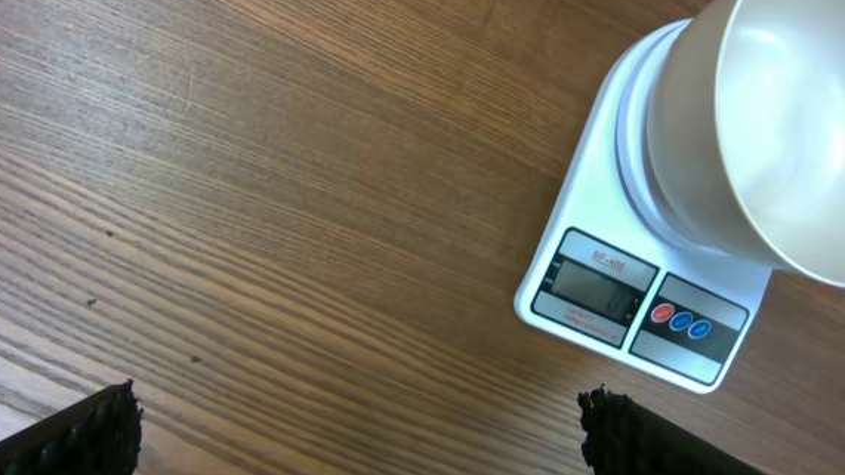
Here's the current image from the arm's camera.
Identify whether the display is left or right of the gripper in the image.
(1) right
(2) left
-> (1) right
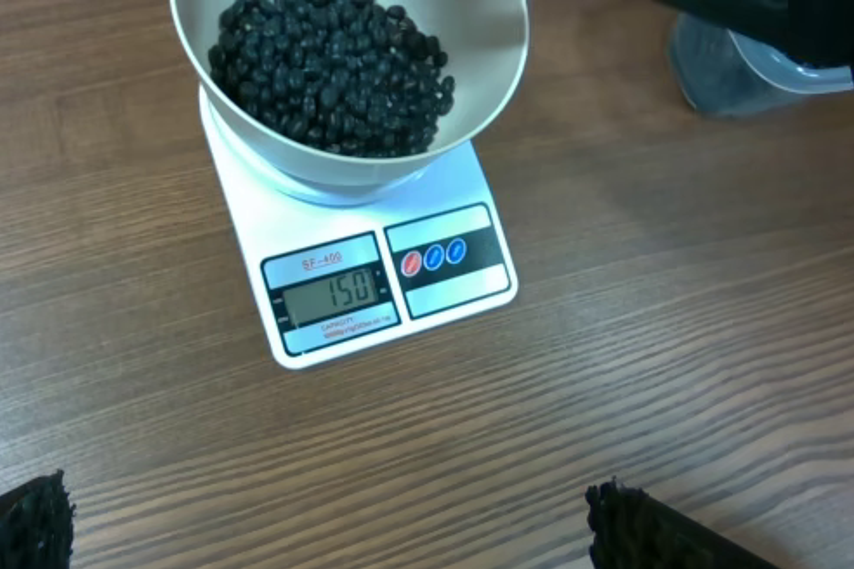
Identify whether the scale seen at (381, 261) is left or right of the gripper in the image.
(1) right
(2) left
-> (1) right
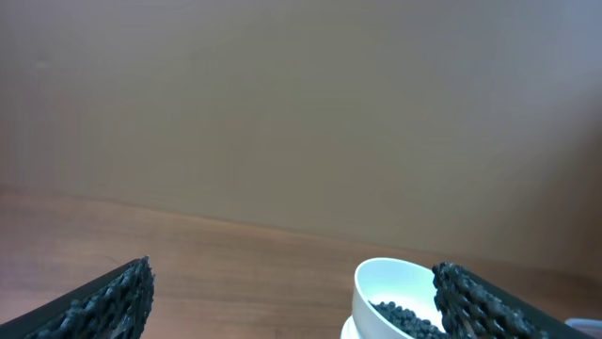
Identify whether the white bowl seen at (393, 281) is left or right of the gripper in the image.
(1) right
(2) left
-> (1) right
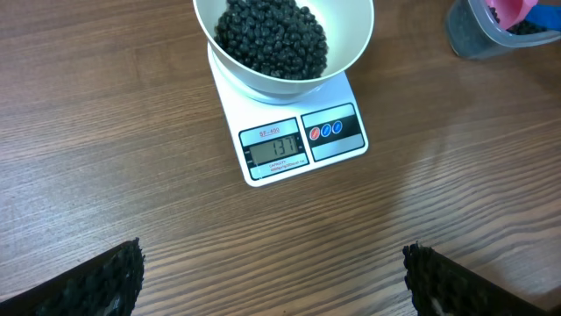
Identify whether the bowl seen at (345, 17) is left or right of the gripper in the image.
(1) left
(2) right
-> (2) right
